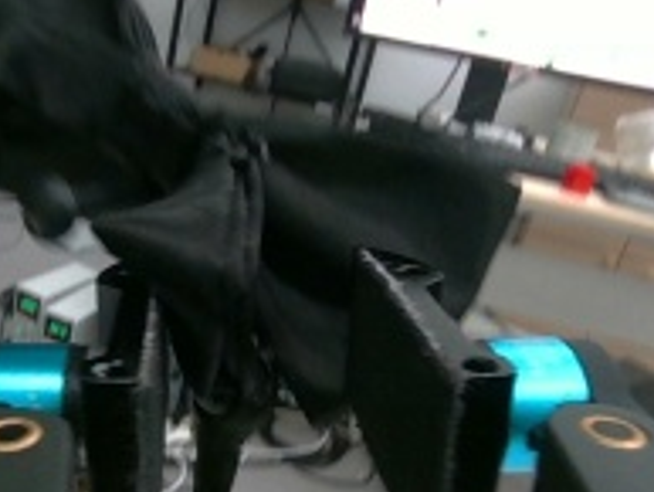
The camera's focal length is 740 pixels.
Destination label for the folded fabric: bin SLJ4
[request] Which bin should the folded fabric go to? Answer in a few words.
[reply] Bin SLJ4
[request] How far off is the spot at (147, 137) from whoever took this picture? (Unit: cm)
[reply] 11.2 cm
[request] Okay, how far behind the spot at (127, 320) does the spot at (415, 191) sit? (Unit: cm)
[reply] 3.9 cm
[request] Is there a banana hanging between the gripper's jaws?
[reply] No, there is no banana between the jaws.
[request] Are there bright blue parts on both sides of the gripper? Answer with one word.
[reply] Yes
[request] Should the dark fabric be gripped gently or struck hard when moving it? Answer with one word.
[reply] Gently
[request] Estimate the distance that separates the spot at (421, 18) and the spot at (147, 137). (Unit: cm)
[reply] 142.5 cm
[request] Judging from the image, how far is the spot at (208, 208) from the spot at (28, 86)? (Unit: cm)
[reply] 3.7 cm
